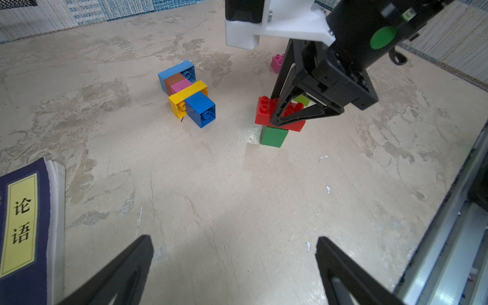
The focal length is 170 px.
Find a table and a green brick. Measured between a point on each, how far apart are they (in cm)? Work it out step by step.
Table: at (238, 189), depth ≈ 22.2 cm
Green brick: at (273, 136), depth ≈ 24.6 cm
Difference in the image plane ≈ 8.4 cm
Depth difference = 24.6 − 22.2 = 2.4 cm
Total distance = √(difference in the image plane² + depth difference²) = √(8.4² + 2.4²) = 8.7 cm
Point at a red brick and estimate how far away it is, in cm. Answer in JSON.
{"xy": [263, 108], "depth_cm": 22.6}
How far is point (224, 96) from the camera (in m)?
0.307
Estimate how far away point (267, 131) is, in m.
0.241
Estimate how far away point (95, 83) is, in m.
0.305
